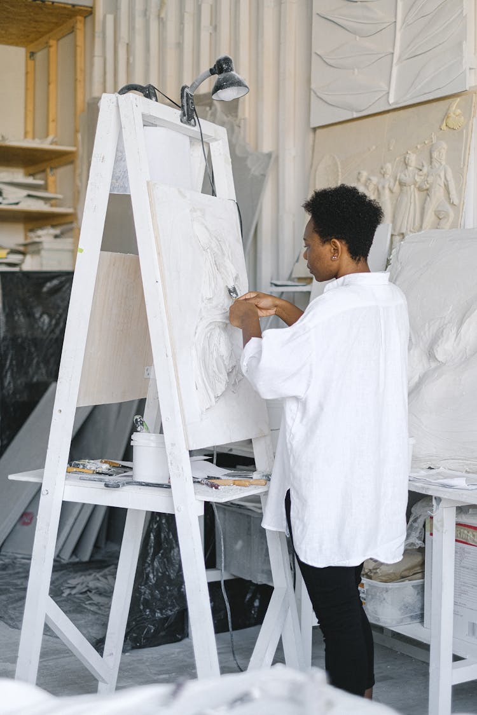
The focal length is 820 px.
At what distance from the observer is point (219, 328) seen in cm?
223

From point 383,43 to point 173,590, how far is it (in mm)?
2243

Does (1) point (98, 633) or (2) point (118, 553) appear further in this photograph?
(2) point (118, 553)

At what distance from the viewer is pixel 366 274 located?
2.01 meters

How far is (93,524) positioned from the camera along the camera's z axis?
4180 millimetres

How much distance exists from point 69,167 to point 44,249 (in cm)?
60

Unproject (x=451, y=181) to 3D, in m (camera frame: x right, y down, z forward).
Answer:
(0.75, -0.62, 2.89)

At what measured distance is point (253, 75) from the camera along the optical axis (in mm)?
3896

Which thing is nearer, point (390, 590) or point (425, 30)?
point (390, 590)

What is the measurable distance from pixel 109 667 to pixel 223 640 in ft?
2.51

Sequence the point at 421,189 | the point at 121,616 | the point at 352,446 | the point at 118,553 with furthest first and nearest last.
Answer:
the point at 118,553 > the point at 421,189 > the point at 121,616 > the point at 352,446

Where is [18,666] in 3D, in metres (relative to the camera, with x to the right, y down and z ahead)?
(-0.58, 0.82, 2.17)

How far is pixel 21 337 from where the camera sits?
4668mm

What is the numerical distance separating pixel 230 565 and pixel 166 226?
5.08 ft

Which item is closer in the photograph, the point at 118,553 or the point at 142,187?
the point at 142,187

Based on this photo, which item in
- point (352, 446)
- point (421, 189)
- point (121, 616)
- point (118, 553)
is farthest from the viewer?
point (118, 553)

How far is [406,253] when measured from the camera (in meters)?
2.91

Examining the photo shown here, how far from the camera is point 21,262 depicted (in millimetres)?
5141

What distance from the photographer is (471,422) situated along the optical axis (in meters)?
2.49

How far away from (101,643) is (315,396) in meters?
1.65

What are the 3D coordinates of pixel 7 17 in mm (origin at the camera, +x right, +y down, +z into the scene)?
(-1437, -2121, 5098)

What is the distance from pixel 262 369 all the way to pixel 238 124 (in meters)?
2.29

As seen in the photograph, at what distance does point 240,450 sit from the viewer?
3.09 m
